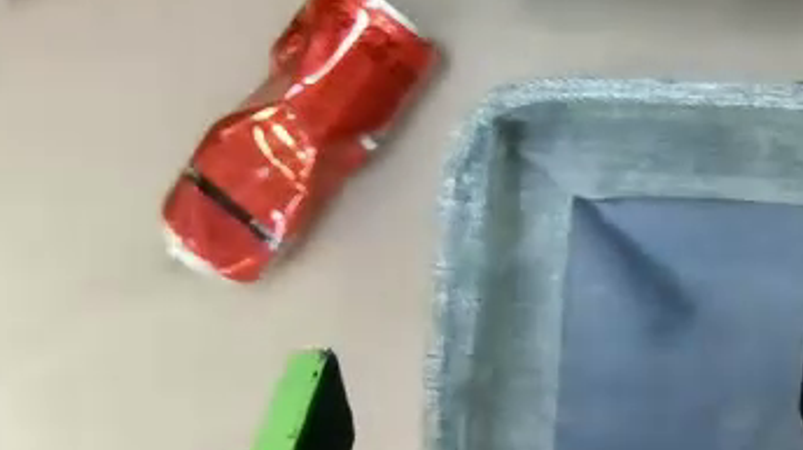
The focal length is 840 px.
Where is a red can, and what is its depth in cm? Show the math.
Position in the image: (353, 59)
Opposite edges: (245, 101), (346, 177)
Size in pixels = √((346 - 245)² + (177 - 101)²) = 126 px
True size ≈ 4.8 cm
Depth = focal length × true size / size in pixels = 840 × 4.8 / 126 = 32.0 cm
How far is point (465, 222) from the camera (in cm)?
25.2
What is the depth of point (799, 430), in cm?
30.0
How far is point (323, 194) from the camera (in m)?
0.319
